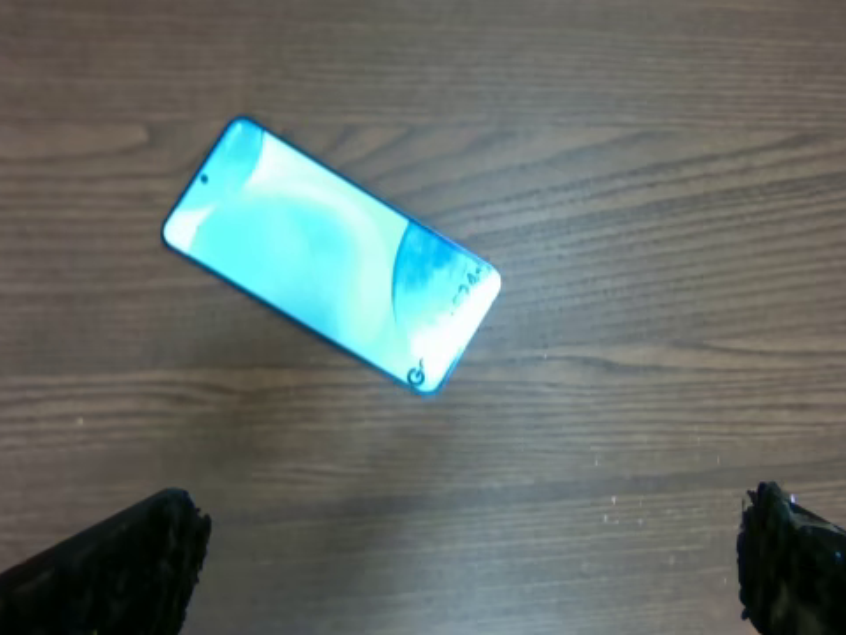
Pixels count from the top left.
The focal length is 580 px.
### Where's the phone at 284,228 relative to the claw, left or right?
left

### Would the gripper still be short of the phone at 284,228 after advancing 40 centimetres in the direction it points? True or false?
false

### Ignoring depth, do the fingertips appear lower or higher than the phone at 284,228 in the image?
lower

